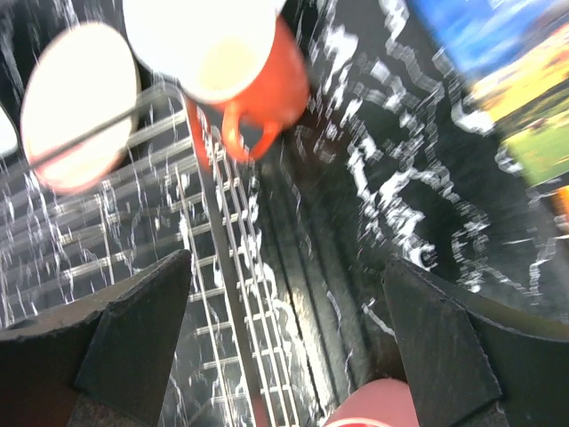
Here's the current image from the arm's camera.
(1) the orange mug at (240, 62) further from lens than the surface at (172, 382)
Answer yes or no.
Solution: no
(2) Is the surface at (392, 127) nearer to the point the photo was taken from than the surface at (9, 275)? Answer yes or no.
Solution: yes
(3) Which one is farther, camera-wise: the surface at (492, 264) or the surface at (295, 323)?
Solution: The surface at (295, 323) is the more distant one.
